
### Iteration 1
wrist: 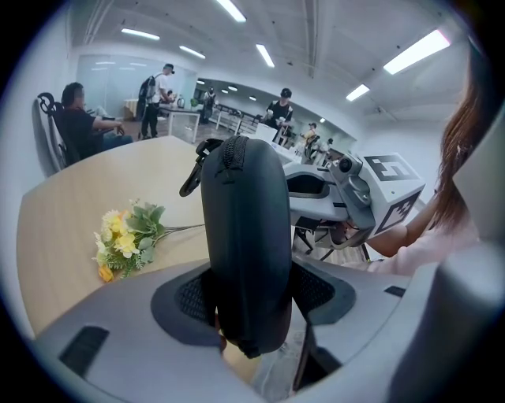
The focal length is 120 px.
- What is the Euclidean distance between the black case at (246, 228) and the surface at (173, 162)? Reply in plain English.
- Approximately 60.4 centimetres.
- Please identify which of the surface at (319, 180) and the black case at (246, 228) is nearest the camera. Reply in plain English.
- The black case at (246, 228) is closest.

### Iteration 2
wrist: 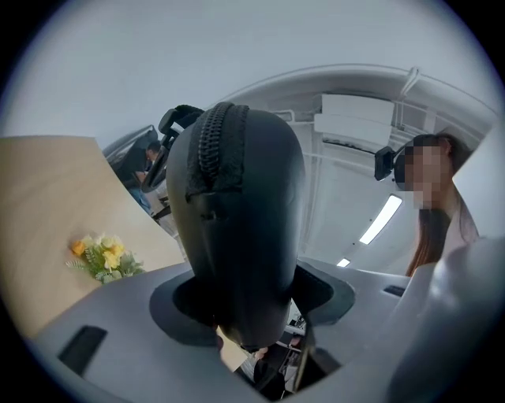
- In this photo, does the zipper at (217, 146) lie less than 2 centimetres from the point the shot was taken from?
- Nope
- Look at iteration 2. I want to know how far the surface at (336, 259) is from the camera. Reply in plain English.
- The surface at (336, 259) sits about 331.0 centimetres away.
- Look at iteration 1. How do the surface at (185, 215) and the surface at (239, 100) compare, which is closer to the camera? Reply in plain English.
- The surface at (185, 215) is nearer the lens.
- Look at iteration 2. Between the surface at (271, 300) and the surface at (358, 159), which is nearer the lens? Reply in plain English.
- the surface at (271, 300)
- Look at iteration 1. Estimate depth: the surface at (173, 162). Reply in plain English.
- The depth is 50.0 centimetres.
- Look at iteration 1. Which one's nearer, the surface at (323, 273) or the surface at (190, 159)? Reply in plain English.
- The surface at (323, 273), it seems.
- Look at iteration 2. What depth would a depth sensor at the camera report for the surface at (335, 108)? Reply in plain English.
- Approximately 108.0 centimetres.
